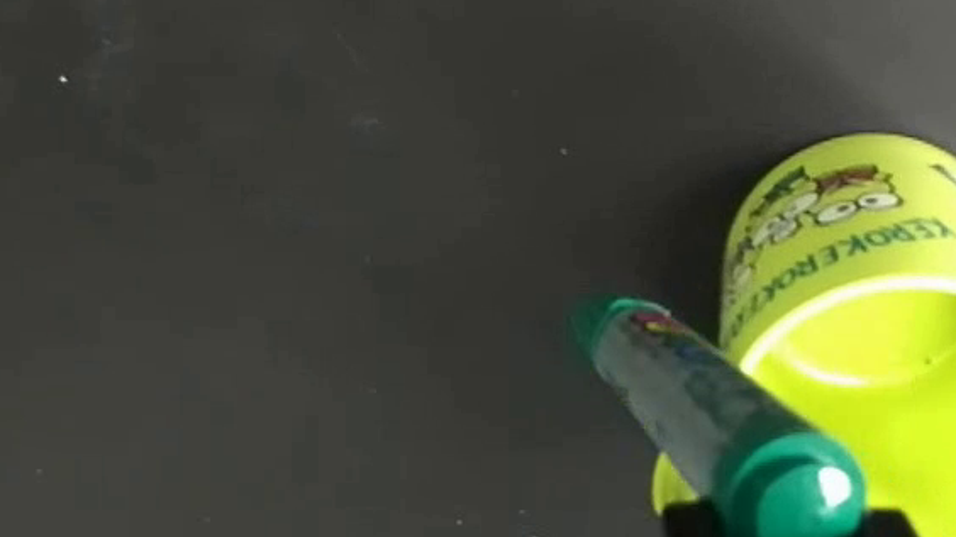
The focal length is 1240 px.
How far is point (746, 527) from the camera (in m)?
0.164
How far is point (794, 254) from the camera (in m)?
0.309
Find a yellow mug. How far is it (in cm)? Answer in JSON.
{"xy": [890, 329], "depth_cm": 36.5}
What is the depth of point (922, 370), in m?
0.366
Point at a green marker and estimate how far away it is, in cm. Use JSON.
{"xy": [755, 456], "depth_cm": 16.4}
